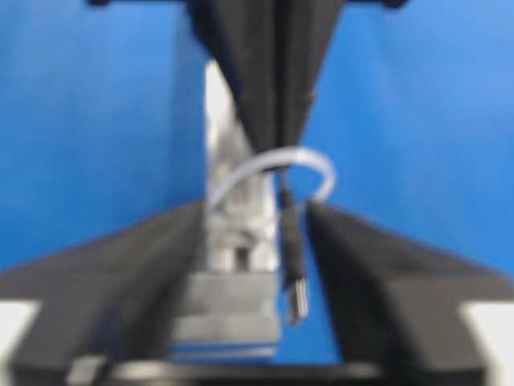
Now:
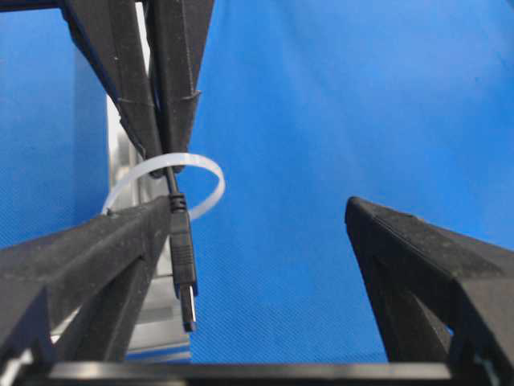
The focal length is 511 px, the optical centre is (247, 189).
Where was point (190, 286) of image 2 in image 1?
[297, 280]
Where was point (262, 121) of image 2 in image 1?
[354, 131]
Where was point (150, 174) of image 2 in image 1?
[262, 169]
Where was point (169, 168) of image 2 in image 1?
[281, 164]
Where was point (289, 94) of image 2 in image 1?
[382, 107]
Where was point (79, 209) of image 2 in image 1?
[174, 199]
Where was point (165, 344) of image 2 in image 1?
[255, 337]
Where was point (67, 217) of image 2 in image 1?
[163, 205]
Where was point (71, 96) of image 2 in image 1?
[171, 92]
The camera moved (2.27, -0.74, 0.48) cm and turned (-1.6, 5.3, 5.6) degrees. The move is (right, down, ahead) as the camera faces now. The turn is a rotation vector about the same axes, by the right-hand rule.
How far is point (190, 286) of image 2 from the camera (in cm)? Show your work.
Same point in image 1: (297, 280)
Lens distortion: small
With the camera's turn undone = (297, 280) rotated by (1.6, -5.3, -5.6) degrees = (257, 262)
Parallax in x = 257 - 190 = 67 px
Pixels from centre = 257 - 247 = 10 px
Depth = (focal length * move right - pixels from centre * move ahead) / parallax = (511 * 2.27 - 10 * 0.48) / 67 = (1159.97 - 4.8) / 67 = 1155.17 / 67 = 17.2 cm
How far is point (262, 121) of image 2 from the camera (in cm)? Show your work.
Same point in image 1: (354, 131)
Lens distortion: small
With the camera's turn undone = (354, 131) rotated by (1.6, -5.3, -5.6) degrees = (299, 110)
Parallax in x = 299 - 262 = 37 px
Pixels from centre = 299 - 247 = 52 px
Depth = (focal length * move right - pixels from centre * move ahead) / parallax = (511 * 2.27 - 52 * 0.48) / 37 = (1159.97 - 24.96) / 37 = 1135.01 / 37 = 30.7 cm
